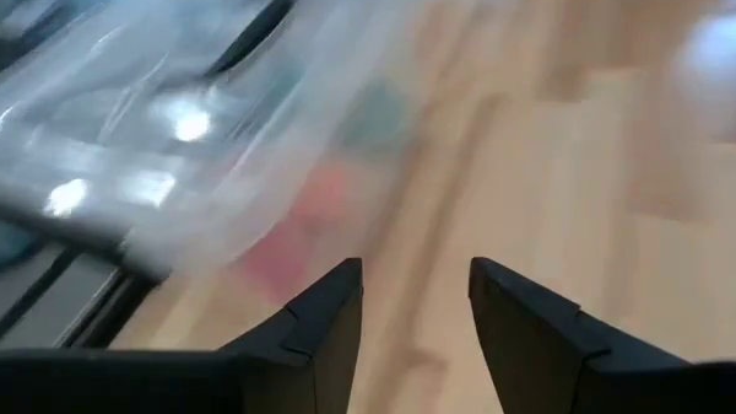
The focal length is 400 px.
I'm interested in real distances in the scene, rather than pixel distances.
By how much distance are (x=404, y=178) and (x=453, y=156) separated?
0.05 meters

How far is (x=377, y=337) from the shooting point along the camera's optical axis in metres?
0.26

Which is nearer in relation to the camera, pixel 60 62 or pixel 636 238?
pixel 60 62

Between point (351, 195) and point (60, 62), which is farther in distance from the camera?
point (351, 195)

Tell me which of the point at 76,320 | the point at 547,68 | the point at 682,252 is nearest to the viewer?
the point at 682,252

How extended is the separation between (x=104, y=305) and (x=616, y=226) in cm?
37.0

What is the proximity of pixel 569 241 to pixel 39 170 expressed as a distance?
0.30 m

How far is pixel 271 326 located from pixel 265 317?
0.731 feet

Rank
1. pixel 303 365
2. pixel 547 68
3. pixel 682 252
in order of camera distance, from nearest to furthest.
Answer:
pixel 303 365 < pixel 682 252 < pixel 547 68

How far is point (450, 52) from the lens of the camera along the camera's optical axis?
424 millimetres

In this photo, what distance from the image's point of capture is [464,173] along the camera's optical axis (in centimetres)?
32.2

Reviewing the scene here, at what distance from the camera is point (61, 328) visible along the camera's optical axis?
28.7 centimetres

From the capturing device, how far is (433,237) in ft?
0.96

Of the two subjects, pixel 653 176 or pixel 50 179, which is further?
pixel 653 176

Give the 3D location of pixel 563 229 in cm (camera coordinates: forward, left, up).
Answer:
(27.6, -13.7, -1.5)

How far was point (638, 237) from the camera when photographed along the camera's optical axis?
26.2 cm

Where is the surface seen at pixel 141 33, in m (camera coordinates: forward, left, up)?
(0.230, 0.132, 0.101)

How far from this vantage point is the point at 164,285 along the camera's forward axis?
30.7 cm

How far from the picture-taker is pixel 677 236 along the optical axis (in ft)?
0.84

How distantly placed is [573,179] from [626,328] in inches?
4.50

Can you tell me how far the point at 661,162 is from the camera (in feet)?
0.96

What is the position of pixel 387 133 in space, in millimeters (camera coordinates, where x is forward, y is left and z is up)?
(365, -17, 68)

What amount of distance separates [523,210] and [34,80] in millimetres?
311
